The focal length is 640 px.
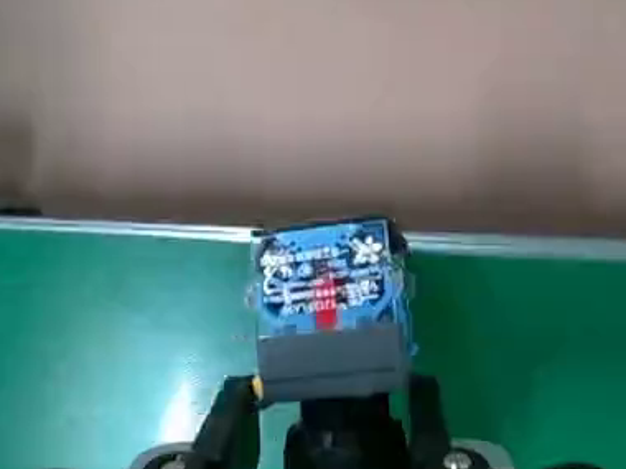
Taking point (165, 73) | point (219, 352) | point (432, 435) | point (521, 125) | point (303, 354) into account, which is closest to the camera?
point (432, 435)

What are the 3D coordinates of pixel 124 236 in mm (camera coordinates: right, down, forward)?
(-55, 0, 194)

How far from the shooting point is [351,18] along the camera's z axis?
23.8 cm

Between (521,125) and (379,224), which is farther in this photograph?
(521,125)

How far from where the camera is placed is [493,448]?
0.397 feet

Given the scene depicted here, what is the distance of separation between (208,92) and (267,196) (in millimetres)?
48

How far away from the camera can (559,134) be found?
0.734ft

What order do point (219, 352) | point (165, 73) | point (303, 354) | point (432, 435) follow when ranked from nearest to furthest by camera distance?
point (432, 435), point (303, 354), point (219, 352), point (165, 73)

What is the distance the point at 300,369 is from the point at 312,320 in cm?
1.1

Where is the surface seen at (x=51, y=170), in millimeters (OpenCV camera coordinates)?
(-110, -28, 280)

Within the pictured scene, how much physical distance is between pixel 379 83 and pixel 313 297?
121mm

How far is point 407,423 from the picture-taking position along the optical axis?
15.4 cm

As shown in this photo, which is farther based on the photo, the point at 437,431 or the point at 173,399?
the point at 173,399

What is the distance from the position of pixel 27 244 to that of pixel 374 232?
0.385ft

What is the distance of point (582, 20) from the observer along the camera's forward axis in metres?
0.216

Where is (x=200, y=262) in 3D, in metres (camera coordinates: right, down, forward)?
(-0.032, 0.008, 0.189)

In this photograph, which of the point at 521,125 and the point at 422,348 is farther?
the point at 521,125

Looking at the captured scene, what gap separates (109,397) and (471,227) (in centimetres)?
13.5

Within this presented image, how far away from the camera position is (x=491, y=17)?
8.84 inches

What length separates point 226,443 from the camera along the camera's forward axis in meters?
0.127

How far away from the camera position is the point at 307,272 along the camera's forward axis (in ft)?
0.477

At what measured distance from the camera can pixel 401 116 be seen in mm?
238
